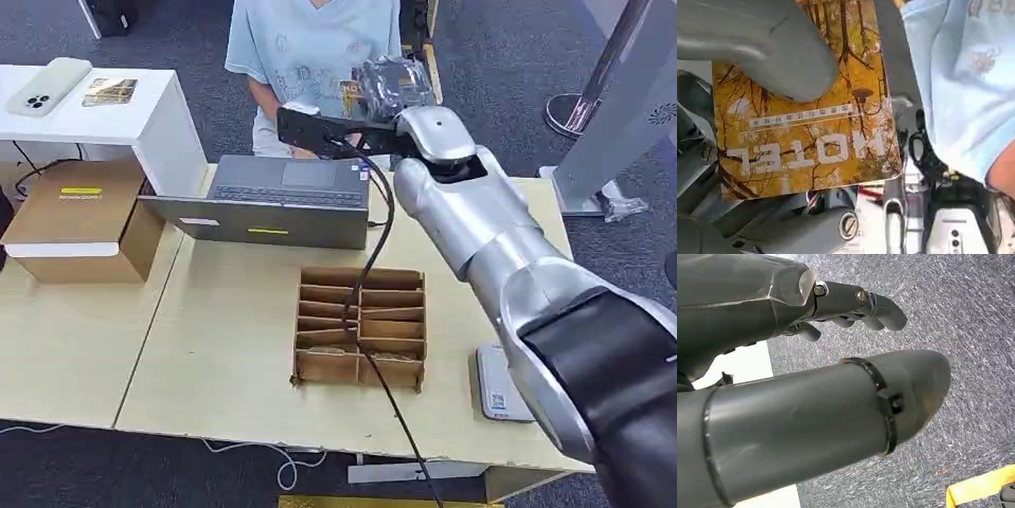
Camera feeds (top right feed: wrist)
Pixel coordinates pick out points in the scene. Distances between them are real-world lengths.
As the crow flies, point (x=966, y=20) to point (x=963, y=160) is 0.229 meters.
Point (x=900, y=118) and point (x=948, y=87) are 3.014 meters apart.
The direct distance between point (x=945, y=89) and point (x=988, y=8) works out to 0.140 meters.
